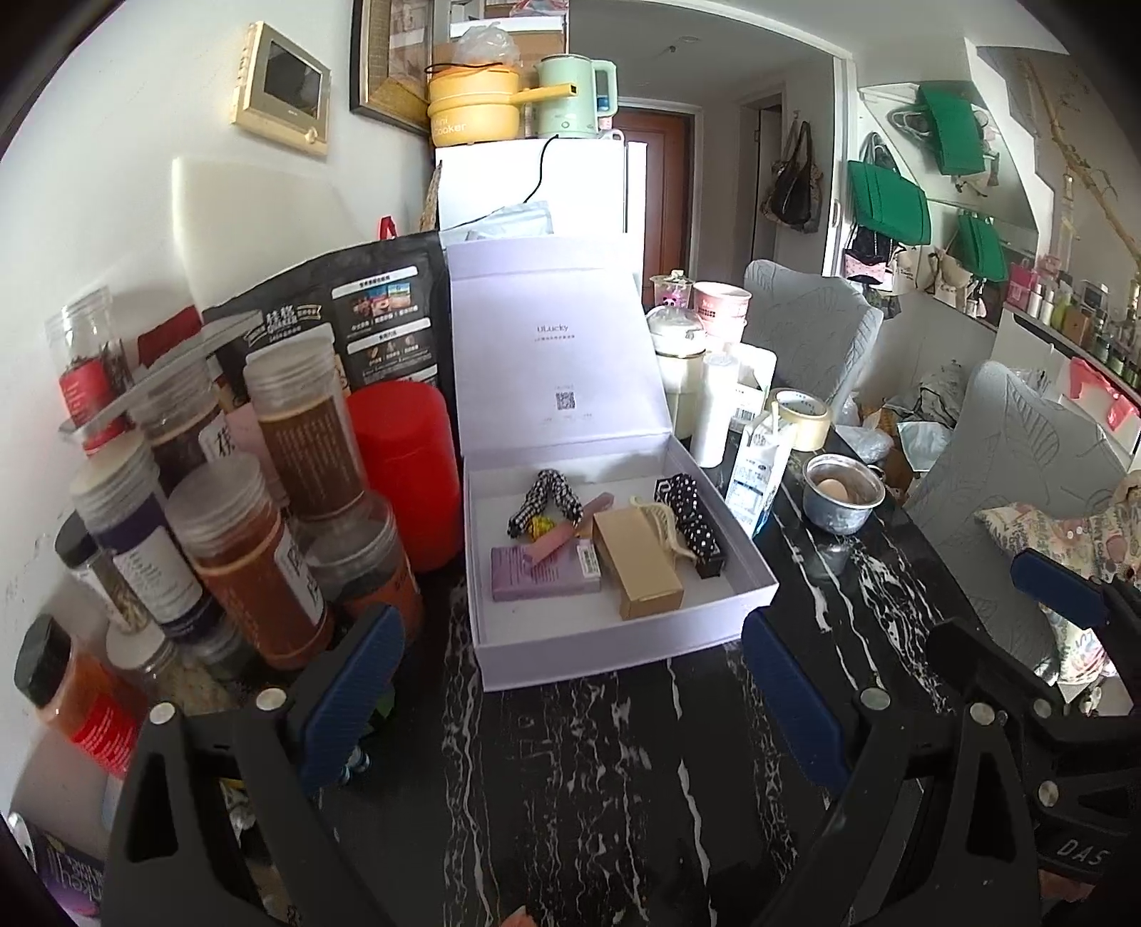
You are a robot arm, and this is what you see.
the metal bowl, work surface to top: 5.6 centimetres
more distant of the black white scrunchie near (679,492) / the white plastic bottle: The white plastic bottle
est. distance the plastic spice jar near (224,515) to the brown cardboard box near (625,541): 28.9 centimetres
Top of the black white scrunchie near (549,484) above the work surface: 5.1 centimetres
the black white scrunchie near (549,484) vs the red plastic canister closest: The red plastic canister
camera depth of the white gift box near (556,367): 45.8 centimetres
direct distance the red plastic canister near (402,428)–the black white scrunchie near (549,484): 17.9 centimetres
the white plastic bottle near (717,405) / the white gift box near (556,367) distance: 18.3 centimetres
